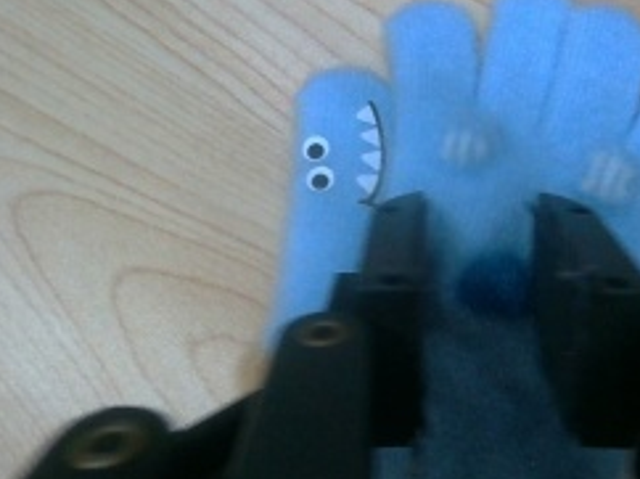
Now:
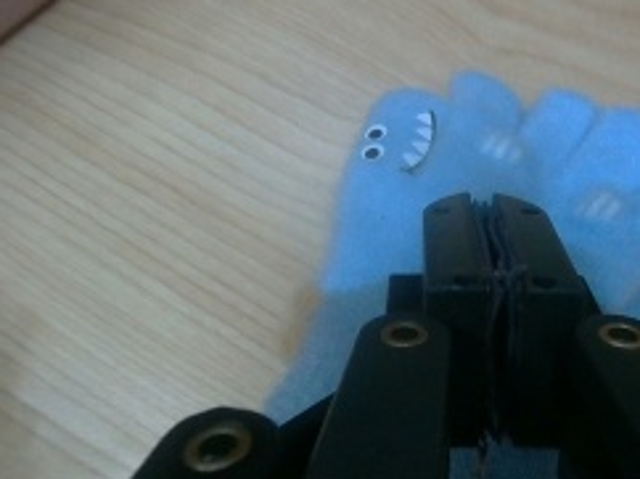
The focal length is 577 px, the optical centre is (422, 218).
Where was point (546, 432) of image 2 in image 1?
on the gripper
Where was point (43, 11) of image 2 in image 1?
out of view
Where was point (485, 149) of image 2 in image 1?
moved
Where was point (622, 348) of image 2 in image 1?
on the gripper
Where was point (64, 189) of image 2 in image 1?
out of view
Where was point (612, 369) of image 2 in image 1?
on the gripper
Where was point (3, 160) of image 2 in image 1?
out of view
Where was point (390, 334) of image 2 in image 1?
on the gripper
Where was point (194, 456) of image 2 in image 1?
on the gripper
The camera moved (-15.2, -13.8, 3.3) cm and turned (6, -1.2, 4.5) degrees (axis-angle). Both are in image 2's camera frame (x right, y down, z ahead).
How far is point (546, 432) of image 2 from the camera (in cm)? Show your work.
Match in image 1: it moves with the camera, so can't triangulate
Depth ≈ 7.8 cm
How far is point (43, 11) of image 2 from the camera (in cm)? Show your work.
Match in image 1: out of view, so can't triangulate
Depth ≈ 21.7 cm
